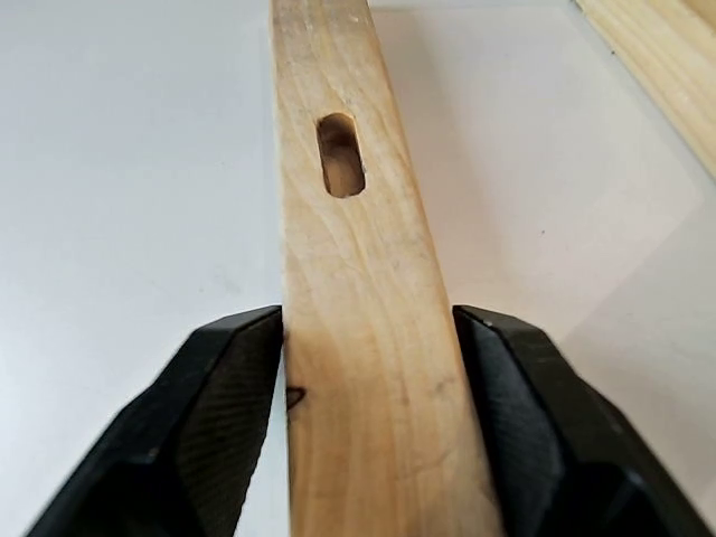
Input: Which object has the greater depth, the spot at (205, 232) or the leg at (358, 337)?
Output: The farther one is the spot at (205, 232).
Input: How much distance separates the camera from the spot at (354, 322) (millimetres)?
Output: Roughly 83 millimetres from the viewpoint.
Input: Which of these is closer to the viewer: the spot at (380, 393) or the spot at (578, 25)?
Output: The nearer one is the spot at (380, 393).
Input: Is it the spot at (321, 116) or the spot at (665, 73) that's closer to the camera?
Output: It looks like the spot at (321, 116) is nearer.
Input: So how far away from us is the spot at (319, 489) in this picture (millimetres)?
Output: It's about 69 millimetres away.
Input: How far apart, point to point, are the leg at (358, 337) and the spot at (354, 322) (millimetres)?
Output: Approximately 4 millimetres.
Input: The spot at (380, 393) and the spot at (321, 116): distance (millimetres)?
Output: Looks like 88 millimetres.
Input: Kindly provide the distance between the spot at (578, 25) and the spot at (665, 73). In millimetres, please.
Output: approx 54 millimetres
